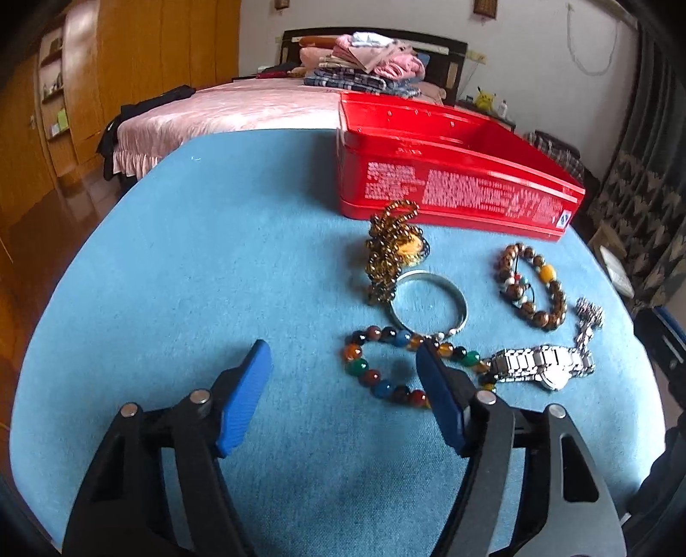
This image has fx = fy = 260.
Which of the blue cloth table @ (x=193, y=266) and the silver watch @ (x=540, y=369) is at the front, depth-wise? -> The silver watch
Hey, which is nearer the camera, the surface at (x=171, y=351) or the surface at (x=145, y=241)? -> The surface at (x=171, y=351)
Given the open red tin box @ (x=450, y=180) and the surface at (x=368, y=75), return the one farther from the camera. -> The surface at (x=368, y=75)
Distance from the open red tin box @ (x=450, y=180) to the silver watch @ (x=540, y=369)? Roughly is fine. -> 14 cm
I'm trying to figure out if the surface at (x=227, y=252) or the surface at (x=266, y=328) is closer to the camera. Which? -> The surface at (x=266, y=328)
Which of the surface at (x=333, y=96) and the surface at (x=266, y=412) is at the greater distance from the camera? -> The surface at (x=333, y=96)
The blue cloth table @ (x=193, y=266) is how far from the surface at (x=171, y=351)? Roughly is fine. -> 6 cm
